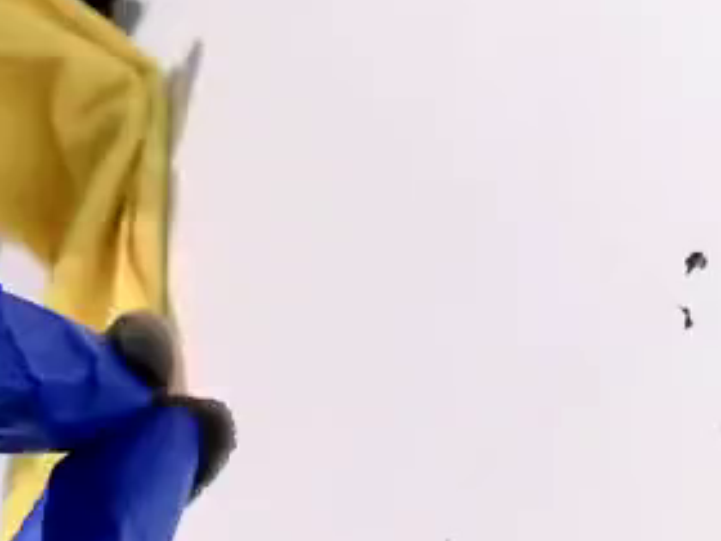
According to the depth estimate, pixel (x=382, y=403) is 23.9 centimeters from the camera.
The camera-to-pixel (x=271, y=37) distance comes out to 35.3 centimeters.
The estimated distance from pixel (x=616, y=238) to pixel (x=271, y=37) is 18.6 centimeters.
